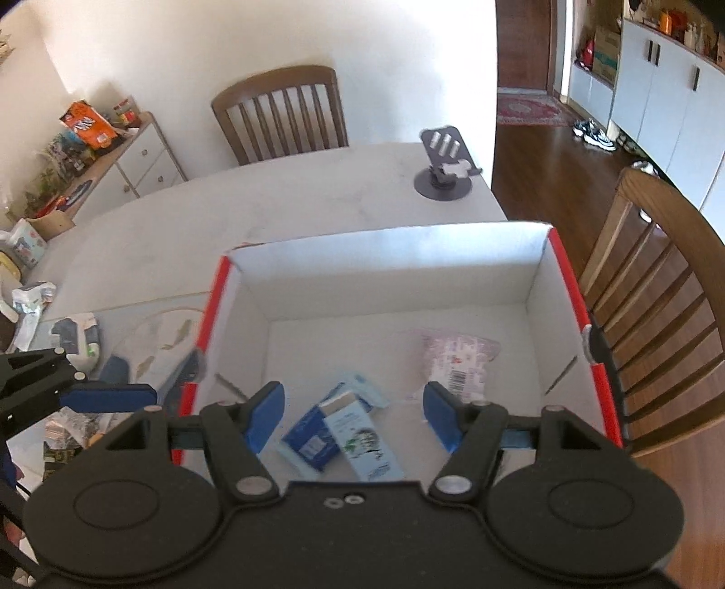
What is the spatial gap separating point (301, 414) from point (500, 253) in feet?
0.742

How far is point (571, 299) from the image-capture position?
0.203 meters

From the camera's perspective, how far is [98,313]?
43.9 centimetres

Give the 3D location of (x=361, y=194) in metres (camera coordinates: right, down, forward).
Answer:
(0.009, -0.165, 0.462)

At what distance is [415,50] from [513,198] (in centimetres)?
90.0

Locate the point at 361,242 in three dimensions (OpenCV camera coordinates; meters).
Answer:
(0.005, -0.055, 0.266)

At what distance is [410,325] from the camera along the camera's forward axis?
1.082 ft

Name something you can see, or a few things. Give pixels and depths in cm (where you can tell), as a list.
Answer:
- pink-and-white printed pouch [456, 363]: 24.8 cm
- pale table [317, 195]: 47.7 cm
- wooden chair [657, 281]

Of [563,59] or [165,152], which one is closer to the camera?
[165,152]

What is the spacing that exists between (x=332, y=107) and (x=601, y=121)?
2.097 m

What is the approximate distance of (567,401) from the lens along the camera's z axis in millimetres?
213

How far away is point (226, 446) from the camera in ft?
0.227

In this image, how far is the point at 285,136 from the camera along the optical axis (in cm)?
112.1

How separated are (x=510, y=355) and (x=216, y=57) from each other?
1.233m

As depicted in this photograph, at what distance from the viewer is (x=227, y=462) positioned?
62mm

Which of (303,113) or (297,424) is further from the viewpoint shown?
(303,113)

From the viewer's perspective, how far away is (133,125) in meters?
0.936

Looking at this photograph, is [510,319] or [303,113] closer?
[510,319]
